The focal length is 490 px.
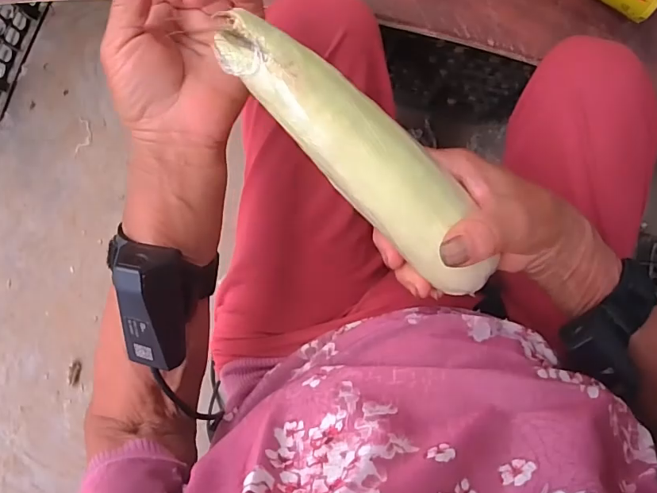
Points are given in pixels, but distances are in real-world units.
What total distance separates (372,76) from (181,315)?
22.7 centimetres

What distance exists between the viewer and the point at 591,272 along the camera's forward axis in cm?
29.2

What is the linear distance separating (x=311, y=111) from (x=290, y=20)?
142 mm

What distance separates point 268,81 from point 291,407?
0.172m

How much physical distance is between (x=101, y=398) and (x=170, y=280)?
11.6 centimetres

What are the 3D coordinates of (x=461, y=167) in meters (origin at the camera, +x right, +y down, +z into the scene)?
(0.080, -0.047, 0.280)

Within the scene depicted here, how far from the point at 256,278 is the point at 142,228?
0.138 m

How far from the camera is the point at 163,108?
0.240m

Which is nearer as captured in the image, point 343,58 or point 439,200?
point 439,200

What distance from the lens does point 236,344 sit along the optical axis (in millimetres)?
412

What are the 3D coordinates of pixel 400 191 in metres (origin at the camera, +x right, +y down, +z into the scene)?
(0.036, -0.027, 0.242)

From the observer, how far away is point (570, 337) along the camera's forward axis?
0.903ft

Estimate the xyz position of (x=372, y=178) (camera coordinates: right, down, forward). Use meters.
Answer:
(0.022, -0.034, 0.242)

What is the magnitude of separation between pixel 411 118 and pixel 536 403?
0.535 m

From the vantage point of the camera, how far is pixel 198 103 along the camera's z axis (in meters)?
0.242

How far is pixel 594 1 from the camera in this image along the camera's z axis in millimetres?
410

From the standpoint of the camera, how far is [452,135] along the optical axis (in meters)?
0.716

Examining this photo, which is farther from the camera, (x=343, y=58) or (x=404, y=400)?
(x=343, y=58)

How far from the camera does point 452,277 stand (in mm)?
273

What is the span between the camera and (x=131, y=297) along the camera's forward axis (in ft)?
0.736
